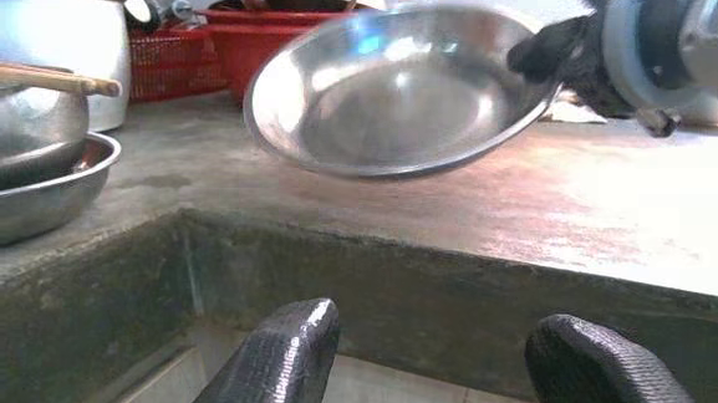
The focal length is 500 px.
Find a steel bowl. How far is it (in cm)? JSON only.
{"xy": [407, 90], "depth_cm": 32.3}
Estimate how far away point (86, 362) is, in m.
0.241
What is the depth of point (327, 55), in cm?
32.6
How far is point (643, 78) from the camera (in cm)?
22.1
